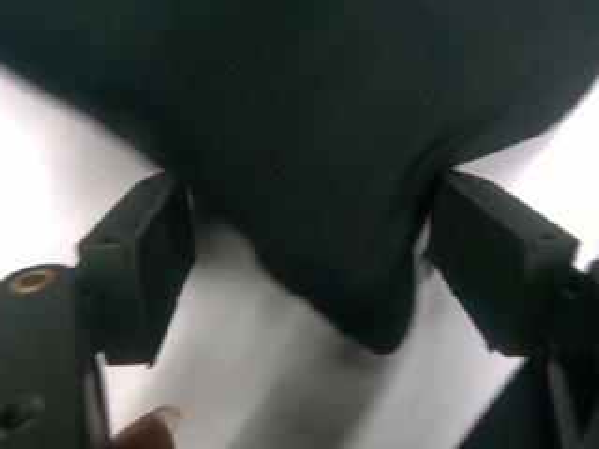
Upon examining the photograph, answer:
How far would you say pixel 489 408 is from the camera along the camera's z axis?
0.116 metres

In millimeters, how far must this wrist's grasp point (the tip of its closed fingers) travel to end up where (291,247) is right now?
20

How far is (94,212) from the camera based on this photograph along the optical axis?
0.334 feet

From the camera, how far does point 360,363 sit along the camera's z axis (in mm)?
112

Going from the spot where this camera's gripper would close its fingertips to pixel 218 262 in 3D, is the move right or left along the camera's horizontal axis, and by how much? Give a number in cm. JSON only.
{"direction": "left", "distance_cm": 2.4}

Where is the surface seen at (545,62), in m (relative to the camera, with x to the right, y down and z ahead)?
(0.055, -0.036, 0.091)

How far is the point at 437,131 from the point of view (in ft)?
0.291

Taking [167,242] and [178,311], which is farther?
[178,311]

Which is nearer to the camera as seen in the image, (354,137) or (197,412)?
(354,137)

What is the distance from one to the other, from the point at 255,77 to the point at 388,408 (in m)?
0.094

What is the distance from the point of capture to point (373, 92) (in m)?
0.088

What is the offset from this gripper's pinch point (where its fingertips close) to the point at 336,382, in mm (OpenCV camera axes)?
(7, 48, 4)

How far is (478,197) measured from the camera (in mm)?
77

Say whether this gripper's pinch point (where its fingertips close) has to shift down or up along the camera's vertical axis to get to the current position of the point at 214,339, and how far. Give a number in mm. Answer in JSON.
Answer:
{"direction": "down", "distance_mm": 35}

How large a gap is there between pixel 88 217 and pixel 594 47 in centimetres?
12.8

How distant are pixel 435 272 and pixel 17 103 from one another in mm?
114

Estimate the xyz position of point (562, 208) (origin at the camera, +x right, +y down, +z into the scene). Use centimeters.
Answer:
(7.1, -0.4, 11.0)

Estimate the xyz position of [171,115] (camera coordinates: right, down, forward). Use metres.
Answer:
(-0.026, -0.022, 0.083)

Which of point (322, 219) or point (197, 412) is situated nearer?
point (322, 219)

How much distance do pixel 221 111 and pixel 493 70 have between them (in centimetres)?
6.0

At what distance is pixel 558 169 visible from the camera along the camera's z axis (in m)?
0.109

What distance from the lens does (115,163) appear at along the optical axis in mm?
101

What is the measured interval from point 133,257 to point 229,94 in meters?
0.041

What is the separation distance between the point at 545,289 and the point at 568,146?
62 millimetres

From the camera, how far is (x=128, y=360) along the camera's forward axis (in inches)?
2.55
